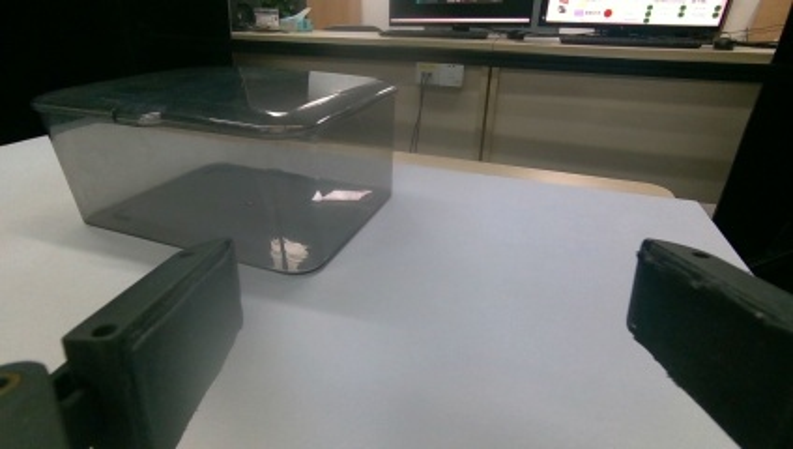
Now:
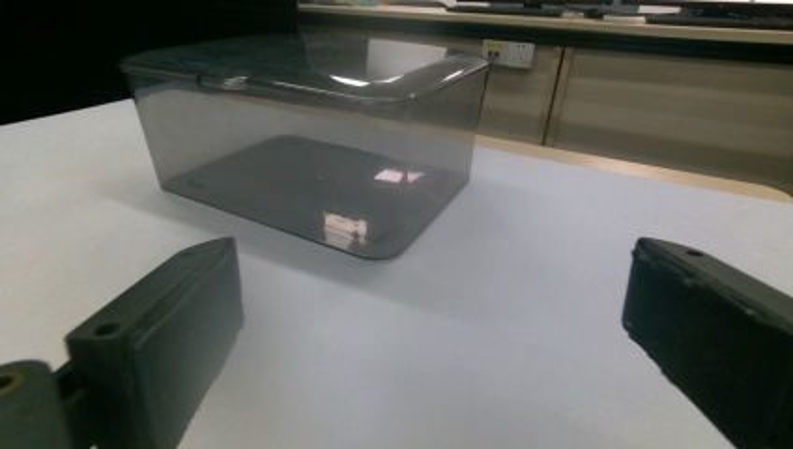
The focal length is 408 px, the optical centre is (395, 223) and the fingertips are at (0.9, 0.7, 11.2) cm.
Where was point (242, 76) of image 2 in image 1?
[155, 111]
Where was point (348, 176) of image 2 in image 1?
[276, 199]
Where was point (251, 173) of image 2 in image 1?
[176, 201]
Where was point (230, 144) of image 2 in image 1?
[153, 176]
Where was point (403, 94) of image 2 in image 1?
[310, 121]
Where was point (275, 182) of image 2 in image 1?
[200, 209]
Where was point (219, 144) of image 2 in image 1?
[142, 176]
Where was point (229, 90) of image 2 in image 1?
[145, 125]
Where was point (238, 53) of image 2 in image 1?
[157, 88]
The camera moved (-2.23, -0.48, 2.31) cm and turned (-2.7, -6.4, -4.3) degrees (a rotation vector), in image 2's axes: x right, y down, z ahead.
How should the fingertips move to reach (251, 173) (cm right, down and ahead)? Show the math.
In image 1: (176, 201)
Lens distortion: small, but the parallax is too slight for a reliable depth
Depth: about 26.8 cm
Right of the camera = (x - centre x) * depth / focal length = (251 - 395) * 26.8 / 408 = -9.5 cm
Down from the camera = (y - centre y) * depth / focal length = (173 - 223) * 26.8 / 408 = -3.3 cm
From the fingertips = (right, down, depth) - fingertips = (-9.5, -3.3, 26.8) - (0.9, 0.7, 11.2) = (-10.4, -4.0, 15.6) cm
Between the fingers? no
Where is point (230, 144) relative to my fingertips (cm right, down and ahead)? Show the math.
In image 1: (153, 176)
Lens distortion: small, but the parallax is too slight for a reliable depth
Depth: about 26.5 cm
Right of the camera = (x - centre x) * depth / focal length = (230 - 395) * 26.5 / 408 = -10.7 cm
Down from the camera = (y - centre y) * depth / focal length = (144 - 223) * 26.5 / 408 = -5.1 cm
From the fingertips = (right, down, depth) - fingertips = (-10.7, -5.1, 26.5) - (0.9, 0.7, 11.2) = (-11.6, -5.8, 15.3) cm
Between the fingers? no
